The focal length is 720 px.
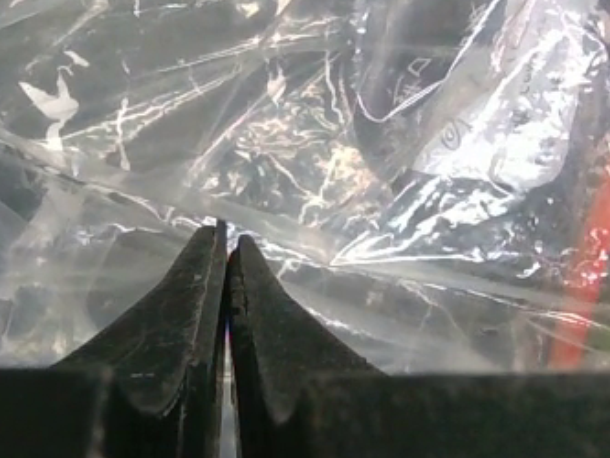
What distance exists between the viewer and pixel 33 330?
16.0cm

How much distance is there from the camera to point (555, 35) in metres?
0.210

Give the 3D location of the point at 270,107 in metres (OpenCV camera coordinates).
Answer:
(-0.009, -0.030, 0.177)

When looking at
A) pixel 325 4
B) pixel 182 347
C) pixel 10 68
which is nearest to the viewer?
pixel 182 347

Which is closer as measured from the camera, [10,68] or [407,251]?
[10,68]

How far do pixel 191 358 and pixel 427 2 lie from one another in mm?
138

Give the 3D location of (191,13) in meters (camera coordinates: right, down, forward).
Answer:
(-0.026, -0.050, 0.160)

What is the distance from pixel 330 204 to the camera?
0.634 feet

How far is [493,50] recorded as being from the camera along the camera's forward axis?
7.94 inches

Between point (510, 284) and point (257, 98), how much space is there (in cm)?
9.7

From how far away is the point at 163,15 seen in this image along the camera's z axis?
0.157 metres

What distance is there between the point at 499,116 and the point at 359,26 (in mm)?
52

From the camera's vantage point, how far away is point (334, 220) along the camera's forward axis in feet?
0.640

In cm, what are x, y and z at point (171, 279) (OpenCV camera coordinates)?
(-2.1, 0.8, 11.2)

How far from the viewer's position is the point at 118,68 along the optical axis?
0.155m

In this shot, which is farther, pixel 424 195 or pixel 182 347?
pixel 424 195

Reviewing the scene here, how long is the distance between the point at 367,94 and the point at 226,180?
45mm

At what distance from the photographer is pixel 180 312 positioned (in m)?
0.098

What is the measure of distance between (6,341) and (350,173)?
96mm

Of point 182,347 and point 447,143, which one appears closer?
point 182,347

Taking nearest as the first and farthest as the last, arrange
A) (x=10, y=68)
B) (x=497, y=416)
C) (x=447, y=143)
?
(x=497, y=416) → (x=10, y=68) → (x=447, y=143)

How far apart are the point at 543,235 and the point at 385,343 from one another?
60 millimetres

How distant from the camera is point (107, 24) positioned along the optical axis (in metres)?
0.150
